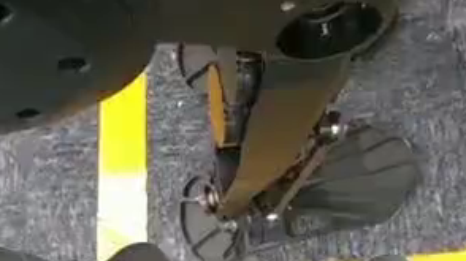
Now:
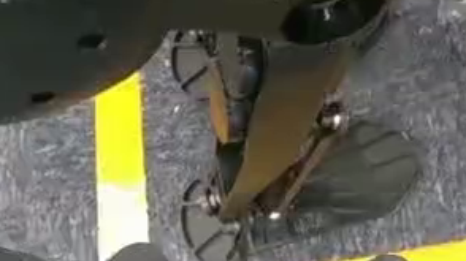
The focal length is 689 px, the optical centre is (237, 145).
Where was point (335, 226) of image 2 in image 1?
[332, 230]
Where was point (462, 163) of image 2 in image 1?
[462, 173]
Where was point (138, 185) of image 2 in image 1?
[140, 176]
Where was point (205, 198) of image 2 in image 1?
[203, 196]
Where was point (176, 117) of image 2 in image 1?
[179, 112]
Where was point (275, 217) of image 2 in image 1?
[272, 218]
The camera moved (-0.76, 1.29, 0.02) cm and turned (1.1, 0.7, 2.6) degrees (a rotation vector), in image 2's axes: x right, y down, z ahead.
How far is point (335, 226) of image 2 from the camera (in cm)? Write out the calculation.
Match in image 1: (332, 230)
Lens distortion: small
With the camera's turn undone = (332, 230) rotated by (-1.1, -0.7, -2.6) degrees = (328, 239)
Parallax in y = 239 - 226 = 13 px
Pixels from centre = 239 - 145 = 94 px
Depth = (focal length * move down - pixels from centre * move ahead) / parallax = (689 * 1.29 - 94 * 0.02) / 13 = (888.81 - 1.88) / 13 = 886.93 / 13 = 68.2 cm
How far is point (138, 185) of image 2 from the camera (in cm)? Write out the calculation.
Match in image 1: (140, 176)
Lens distortion: small
With the camera's turn undone = (140, 176) rotated by (-1.1, -0.7, -2.6) degrees = (133, 194)
Parallax in y = 194 - 185 = 9 px, too small to triangulate
Depth ~ 79.7 cm
